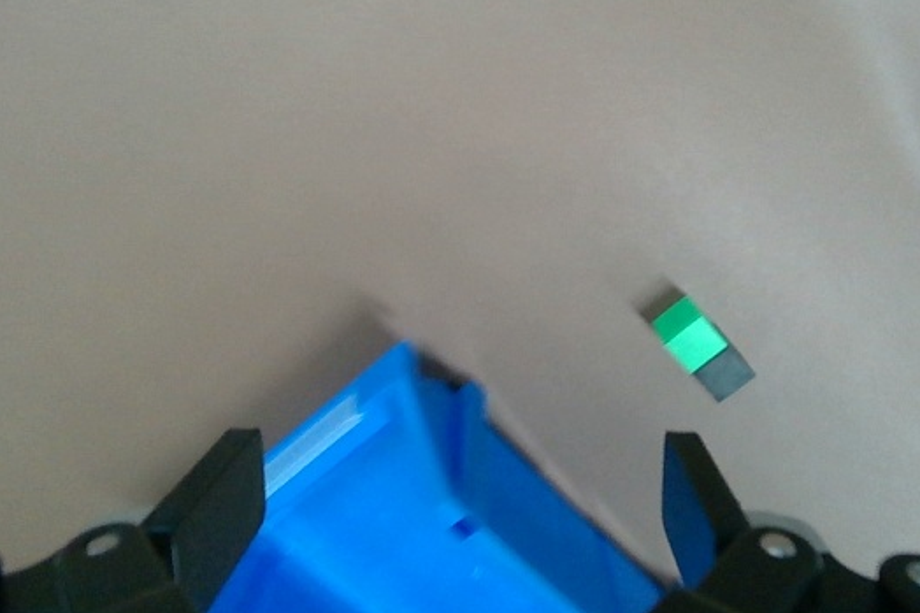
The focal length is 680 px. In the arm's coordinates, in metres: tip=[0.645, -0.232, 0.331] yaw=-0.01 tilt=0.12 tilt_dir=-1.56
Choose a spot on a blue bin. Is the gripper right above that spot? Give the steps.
Blue bin: at (409, 522)
Where the gripper would land: (491, 208)
Gap right in the image ≈ -0.073 m
Gap up in the image ≈ -0.266 m
Image right, in the arm's axes = (cos(yaw), sin(yaw)) = (cos(-0.01), sin(-0.01)) = (1.000, -0.010)
Image up, in the arm's axes = (-sin(yaw), cos(yaw)) = (0.010, 1.000)
Move = gap right · image right + gap up · image up = -0.073 · (1.000, -0.010) + (-0.266) · (0.010, 1.000) = (-0.076, -0.265) m
Goal = tip + move = (0.645, -0.232) + (-0.076, -0.265) = (0.569, -0.497) m
Length of the move = √((-0.076)² + (-0.265)²) = 0.276 m
Lined up (within 0.02 m)? 0.276 ≥ 0.02, so no
